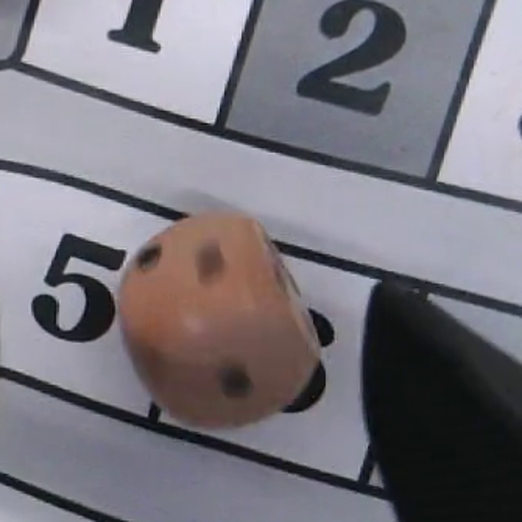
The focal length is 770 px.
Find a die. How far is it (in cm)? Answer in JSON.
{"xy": [215, 320], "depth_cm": 13.4}
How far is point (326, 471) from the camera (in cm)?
16.7
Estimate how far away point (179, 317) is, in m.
0.136
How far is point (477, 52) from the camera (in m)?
0.161
